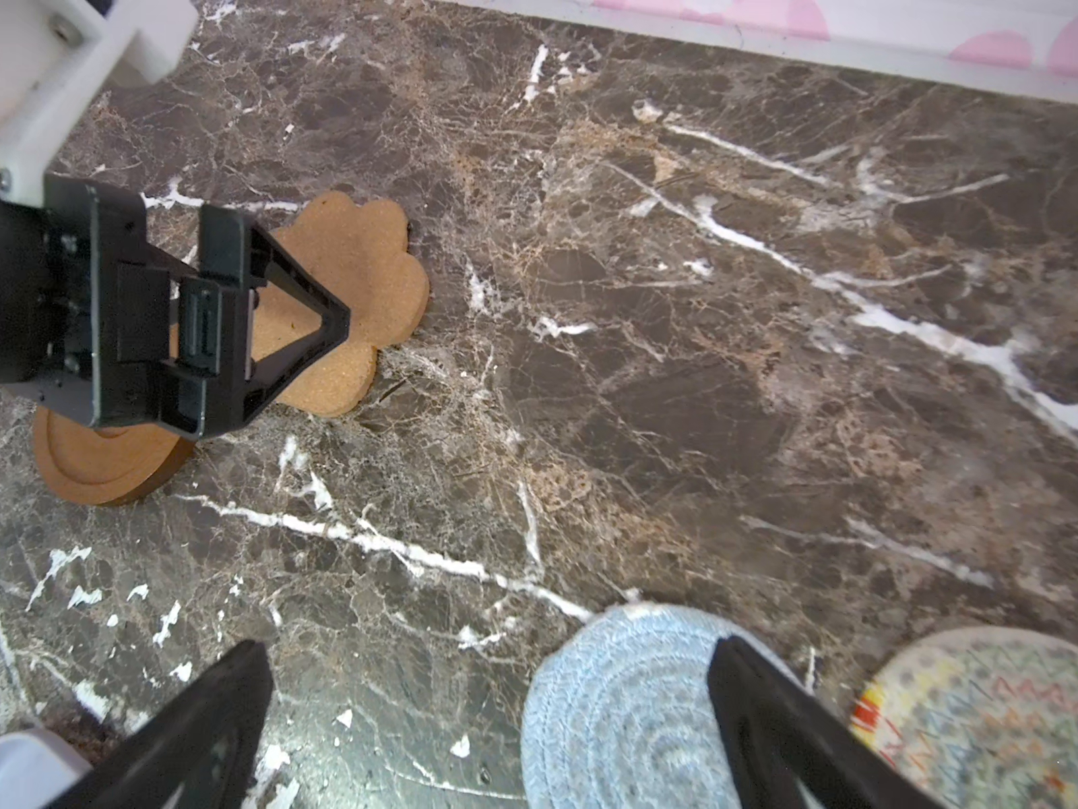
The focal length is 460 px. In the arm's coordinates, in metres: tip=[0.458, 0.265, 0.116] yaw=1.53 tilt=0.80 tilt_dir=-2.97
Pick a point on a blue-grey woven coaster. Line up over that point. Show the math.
Blue-grey woven coaster: pixel (618, 717)
Spot straight below the gripper: (536, 609)
Gap right in the image ≈ 0.029 m
Gap up in the image ≈ -0.035 m
Image right, in the arm's axes = (cos(yaw), sin(yaw)) = (cos(1.53), sin(1.53)) = (0.041, 0.999)
Image up, in the arm's axes = (-sin(yaw), cos(yaw)) = (-0.999, 0.041)
Move = gap right * image right + gap up * image up = 0.029 * (0.041, 0.999) + (-0.035) * (-0.999, 0.041) = (0.036, 0.028) m
Target = tip + move = (0.458, 0.265) + (0.036, 0.028) = (0.494, 0.293) m
Distance to move = sqrt(0.036^2 + 0.028^2) = 0.046 m
Lined up already (within 0.02 m)? 0.046 >= 0.02, so no
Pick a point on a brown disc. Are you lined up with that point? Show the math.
Brown disc: pixel (102, 467)
Spot straight below the gripper: (536, 609)
Gap right in the image ≈ -0.233 m
Gap up in the image ≈ 0.066 m
Image right, in the arm's axes = (cos(yaw), sin(yaw)) = (cos(1.53), sin(1.53)) = (0.041, 0.999)
Image up, in the arm's axes = (-sin(yaw), cos(yaw)) = (-0.999, 0.041)
Move = gap right * image right + gap up * image up = -0.233 * (0.041, 0.999) + 0.066 * (-0.999, 0.041) = (-0.075, -0.230) m
Target = tip + move = (0.458, 0.265) + (-0.075, -0.230) = (0.383, 0.035) m
Distance to move = sqrt((-0.075)^2 + (-0.230)^2) = 0.242 m
Lined up (within 0.02 m)? 0.242 >= 0.02, so no
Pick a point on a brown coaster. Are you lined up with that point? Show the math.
Brown coaster: pixel (349, 243)
Spot straight below the gripper: (536, 609)
Gap right in the image ≈ -0.096 m
Gap up in the image ≈ 0.178 m
Image right, in the arm's axes = (cos(yaw), sin(yaw)) = (cos(1.53), sin(1.53)) = (0.041, 0.999)
Image up, in the arm's axes = (-sin(yaw), cos(yaw)) = (-0.999, 0.041)
Move = gap right * image right + gap up * image up = -0.096 * (0.041, 0.999) + 0.178 * (-0.999, 0.041) = (-0.182, -0.089) m
Target = tip + move = (0.458, 0.265) + (-0.182, -0.089) = (0.276, 0.176) m
Distance to move = sqrt((-0.182)^2 + (-0.089)^2) = 0.203 m
Lined up (within 0.02 m)? 0.203 >= 0.02, so no
